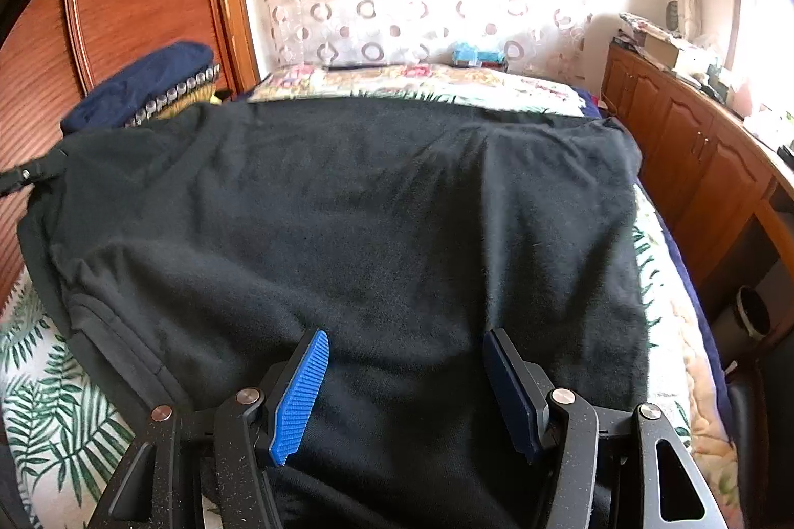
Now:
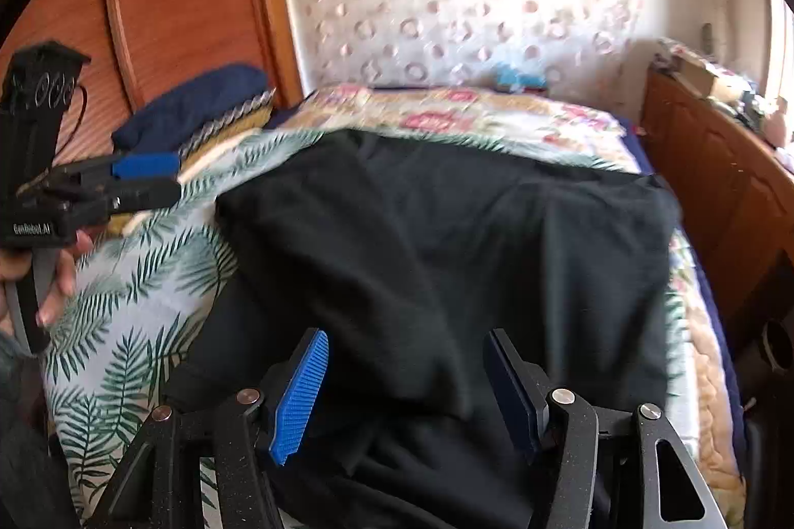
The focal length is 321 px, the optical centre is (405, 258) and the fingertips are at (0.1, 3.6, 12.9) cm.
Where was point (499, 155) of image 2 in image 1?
[440, 105]
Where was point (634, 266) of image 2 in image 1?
[590, 200]
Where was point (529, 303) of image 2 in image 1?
[467, 241]
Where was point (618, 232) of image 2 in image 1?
[570, 165]
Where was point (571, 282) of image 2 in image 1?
[515, 217]
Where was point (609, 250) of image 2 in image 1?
[560, 183]
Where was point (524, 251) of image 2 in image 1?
[458, 186]
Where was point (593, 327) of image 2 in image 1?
[545, 265]
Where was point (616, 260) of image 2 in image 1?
[569, 194]
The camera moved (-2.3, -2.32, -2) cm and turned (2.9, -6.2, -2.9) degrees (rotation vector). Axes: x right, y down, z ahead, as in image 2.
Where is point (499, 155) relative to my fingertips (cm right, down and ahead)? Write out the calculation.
In image 1: (440, 105)
Lens distortion: too large to triangulate
Estimated depth ~ 28.7 cm
Right of the camera ~ 9.1 cm
Down from the camera ~ -9.9 cm
From the fingertips = (right, down, depth) - fingertips = (9.1, -9.9, 28.7) - (0.1, 3.6, 12.9) = (9.0, -13.5, 15.8) cm
If I closed now, would that point be between the fingertips? no
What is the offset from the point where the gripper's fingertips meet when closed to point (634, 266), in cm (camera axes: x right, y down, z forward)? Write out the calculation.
In image 1: (590, 200)
Lens distortion: too large to triangulate
Estimated depth ~ 15.9 cm
Right of the camera ~ 14.0 cm
Down from the camera ~ 0.5 cm
From the fingertips = (right, down, depth) - fingertips = (14.0, 0.5, 15.9) - (0.1, 3.6, 12.9) = (13.9, -3.1, 3.0) cm
If I closed now, would that point be between the fingertips? no
